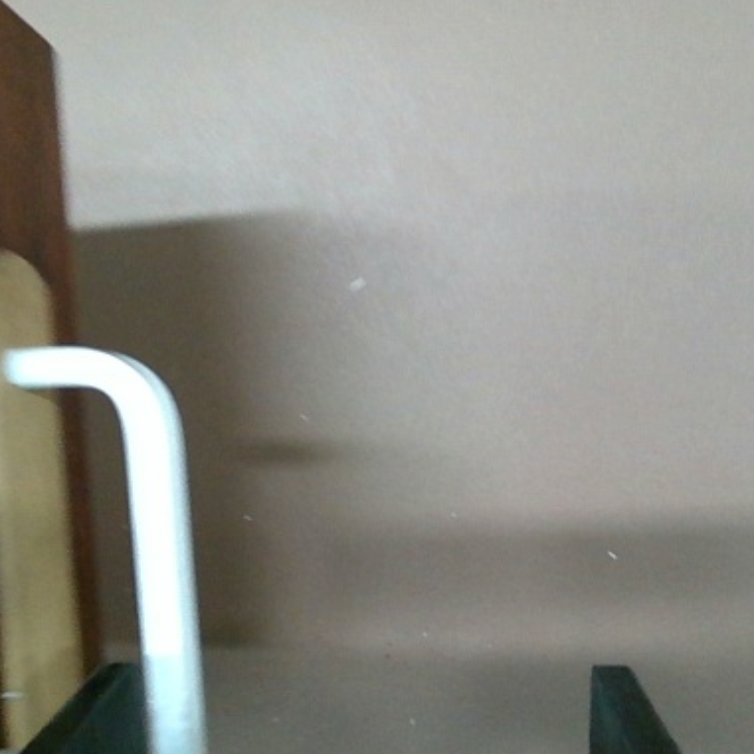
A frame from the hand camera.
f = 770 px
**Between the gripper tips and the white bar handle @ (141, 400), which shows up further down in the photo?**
The gripper tips are further down in the photo.

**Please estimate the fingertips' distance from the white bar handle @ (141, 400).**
Something like 7.8 cm.

